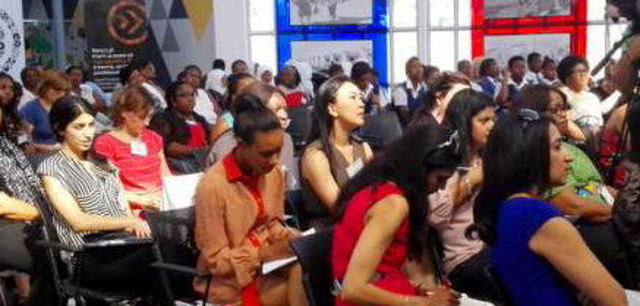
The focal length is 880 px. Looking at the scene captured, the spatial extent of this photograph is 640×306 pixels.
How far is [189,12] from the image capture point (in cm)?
1589

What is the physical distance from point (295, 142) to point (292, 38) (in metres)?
8.99

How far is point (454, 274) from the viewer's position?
3.26 metres

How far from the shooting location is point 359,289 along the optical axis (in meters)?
2.48

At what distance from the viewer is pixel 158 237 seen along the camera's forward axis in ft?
10.7

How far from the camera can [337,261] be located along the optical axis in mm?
2649

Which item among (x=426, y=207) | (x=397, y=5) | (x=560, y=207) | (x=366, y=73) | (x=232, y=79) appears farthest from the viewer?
(x=397, y=5)

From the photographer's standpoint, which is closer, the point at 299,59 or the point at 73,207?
the point at 73,207

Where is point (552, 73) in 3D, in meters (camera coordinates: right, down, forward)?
(2.99, -1.02, 11.25)

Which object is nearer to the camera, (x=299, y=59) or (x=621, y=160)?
(x=621, y=160)

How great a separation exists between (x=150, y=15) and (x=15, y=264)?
43.0 ft

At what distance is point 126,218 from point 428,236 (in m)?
1.54

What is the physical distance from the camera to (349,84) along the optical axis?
3.97 meters

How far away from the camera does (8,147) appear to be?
4398mm

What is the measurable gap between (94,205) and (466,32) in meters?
11.1

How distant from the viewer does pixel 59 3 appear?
11.1m

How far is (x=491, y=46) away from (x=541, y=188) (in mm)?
11926

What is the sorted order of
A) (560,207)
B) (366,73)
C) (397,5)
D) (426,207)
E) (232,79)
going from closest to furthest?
1. (426,207)
2. (560,207)
3. (232,79)
4. (366,73)
5. (397,5)

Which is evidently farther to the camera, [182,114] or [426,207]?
[182,114]

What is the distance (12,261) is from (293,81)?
6.86 meters

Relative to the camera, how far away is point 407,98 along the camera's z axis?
10349 millimetres

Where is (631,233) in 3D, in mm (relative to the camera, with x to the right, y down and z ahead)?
(992, 256, 2764)

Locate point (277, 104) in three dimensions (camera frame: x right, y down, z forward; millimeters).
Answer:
(-225, -256, 4673)
